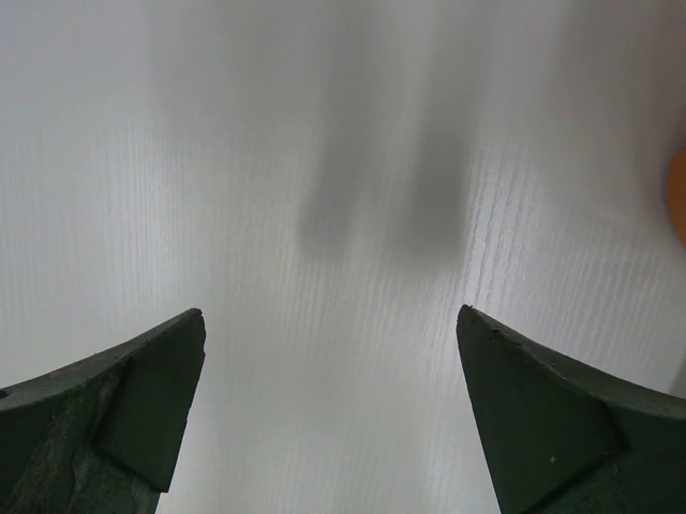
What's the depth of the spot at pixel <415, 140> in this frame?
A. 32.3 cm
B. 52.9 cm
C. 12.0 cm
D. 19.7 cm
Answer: D. 19.7 cm
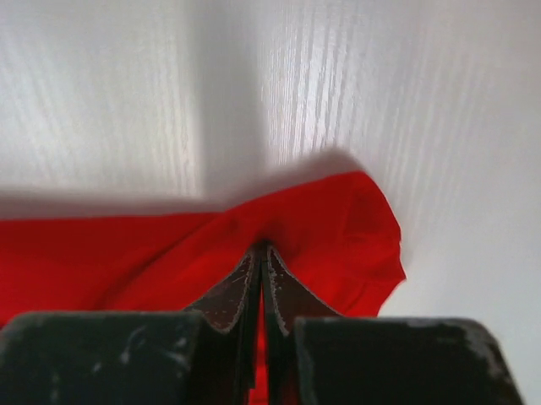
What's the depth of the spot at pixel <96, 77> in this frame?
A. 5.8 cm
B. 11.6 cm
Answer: B. 11.6 cm
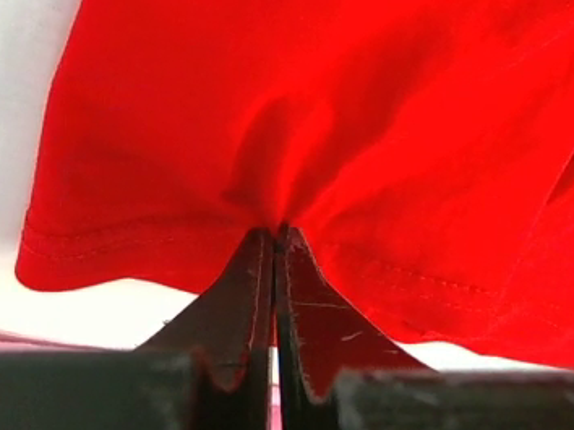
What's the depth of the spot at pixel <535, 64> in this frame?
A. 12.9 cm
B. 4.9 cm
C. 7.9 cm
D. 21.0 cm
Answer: A. 12.9 cm
